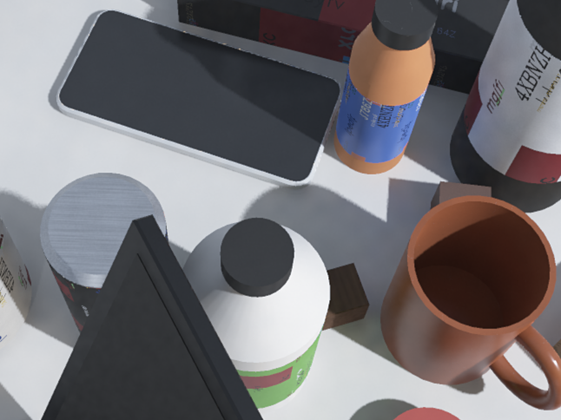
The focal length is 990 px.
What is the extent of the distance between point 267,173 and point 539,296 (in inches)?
6.82

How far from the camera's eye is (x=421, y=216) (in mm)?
571

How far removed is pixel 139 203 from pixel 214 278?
4.5 cm

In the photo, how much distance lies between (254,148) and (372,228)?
8.2 cm

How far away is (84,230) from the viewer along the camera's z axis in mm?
413

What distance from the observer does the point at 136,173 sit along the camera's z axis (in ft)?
1.882

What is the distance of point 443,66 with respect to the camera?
0.587 metres

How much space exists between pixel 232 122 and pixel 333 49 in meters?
0.078

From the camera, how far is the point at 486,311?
545 mm

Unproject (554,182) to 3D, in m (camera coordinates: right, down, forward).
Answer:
(0.149, -0.015, 0.540)

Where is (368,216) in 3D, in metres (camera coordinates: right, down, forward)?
(0.051, 0.004, 0.570)

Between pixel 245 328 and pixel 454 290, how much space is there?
6.80 inches

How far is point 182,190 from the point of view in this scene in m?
0.571

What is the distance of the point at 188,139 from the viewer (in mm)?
575

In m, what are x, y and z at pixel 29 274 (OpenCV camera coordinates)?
(-0.137, 0.035, 0.538)

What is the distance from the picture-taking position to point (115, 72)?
0.591 meters

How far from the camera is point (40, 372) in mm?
523
